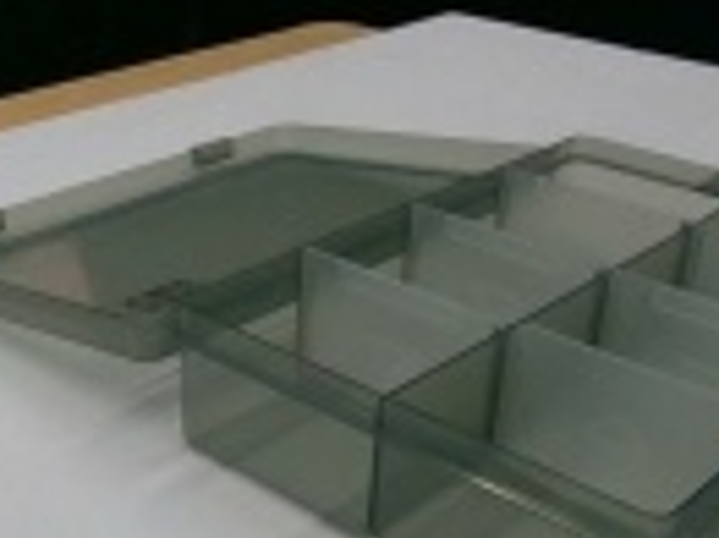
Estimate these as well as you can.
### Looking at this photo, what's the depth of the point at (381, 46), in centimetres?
73.6

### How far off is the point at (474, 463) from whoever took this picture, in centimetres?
24.0

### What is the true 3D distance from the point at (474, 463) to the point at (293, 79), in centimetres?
43.9

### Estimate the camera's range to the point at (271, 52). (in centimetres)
77.2

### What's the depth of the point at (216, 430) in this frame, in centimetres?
29.6

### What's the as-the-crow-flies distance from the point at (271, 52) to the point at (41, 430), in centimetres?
49.7

